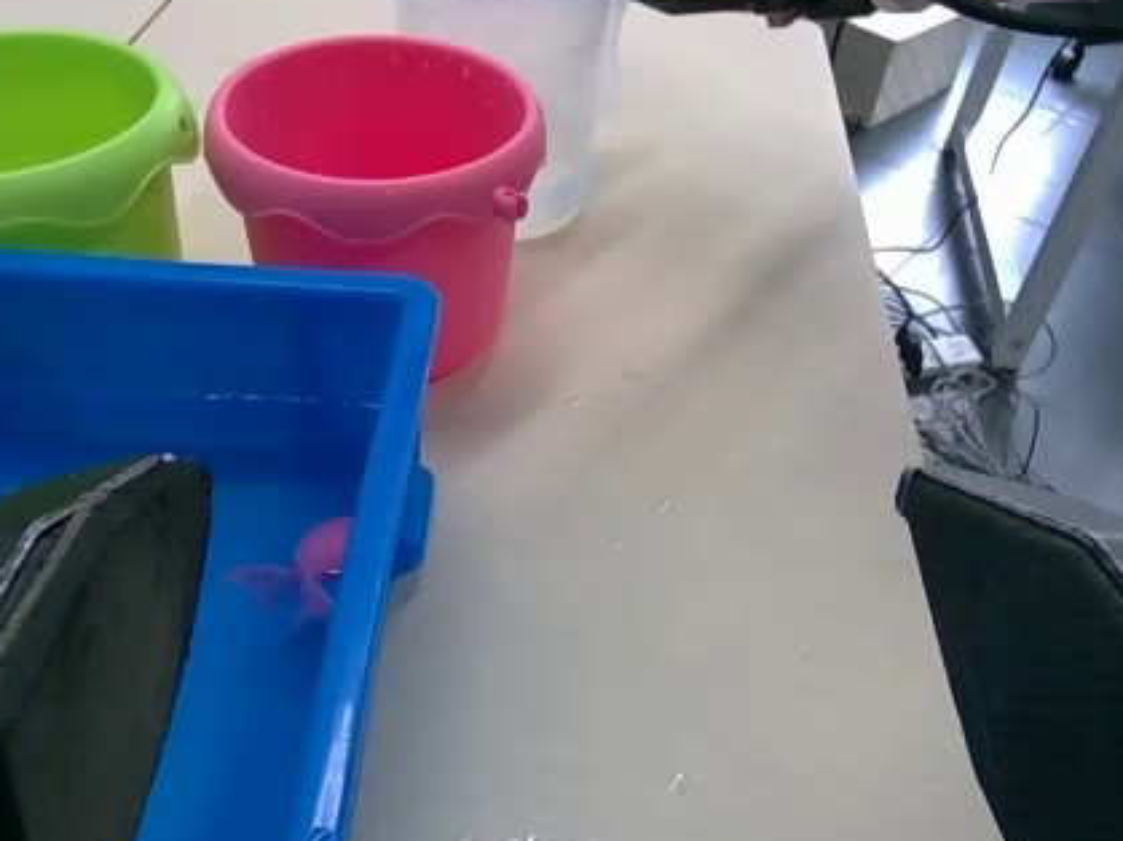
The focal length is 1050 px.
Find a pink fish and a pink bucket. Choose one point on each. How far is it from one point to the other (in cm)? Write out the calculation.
Pink fish: pixel (317, 563), depth ≈ 30.2 cm
Pink bucket: pixel (360, 151), depth ≈ 38.6 cm
Difference across the image ≈ 14.1 cm
Depth difference = 38.6 − 30.2 = 8.4 cm
Straight-line distance = √(difference across the image² + depth difference²) = √(14.1² + 8.4²) = 16.4 cm
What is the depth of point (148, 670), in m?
0.080
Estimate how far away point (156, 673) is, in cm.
8.1
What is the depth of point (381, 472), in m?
0.253
